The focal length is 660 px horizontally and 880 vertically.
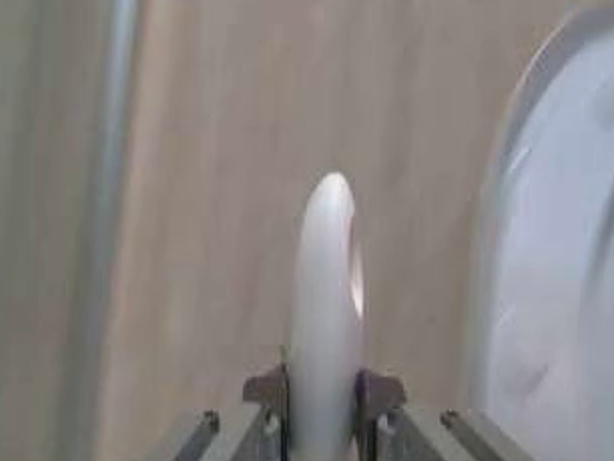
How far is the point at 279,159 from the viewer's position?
0.867 metres

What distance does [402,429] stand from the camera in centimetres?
16.7

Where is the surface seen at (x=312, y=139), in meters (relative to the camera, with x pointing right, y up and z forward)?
(0.004, 0.092, 0.872)

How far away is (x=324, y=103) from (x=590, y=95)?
364mm

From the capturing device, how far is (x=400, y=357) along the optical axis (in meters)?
0.831

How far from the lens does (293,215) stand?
0.856 meters

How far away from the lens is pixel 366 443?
178 mm

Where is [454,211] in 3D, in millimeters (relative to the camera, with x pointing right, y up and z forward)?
(190, 19, 856)

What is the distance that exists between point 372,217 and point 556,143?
30.2 centimetres

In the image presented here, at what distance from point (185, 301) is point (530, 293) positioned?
0.461 metres

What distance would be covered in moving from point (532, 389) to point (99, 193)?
0.535 meters

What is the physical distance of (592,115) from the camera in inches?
23.62

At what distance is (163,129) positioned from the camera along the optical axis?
0.863 metres

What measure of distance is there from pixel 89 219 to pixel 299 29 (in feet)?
1.090

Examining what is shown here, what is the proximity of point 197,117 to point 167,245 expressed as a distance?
0.439ft

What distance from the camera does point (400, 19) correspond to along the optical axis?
88.0 centimetres

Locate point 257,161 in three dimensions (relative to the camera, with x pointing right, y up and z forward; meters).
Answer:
(-0.068, 0.070, 0.865)

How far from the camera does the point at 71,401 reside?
31.96 inches
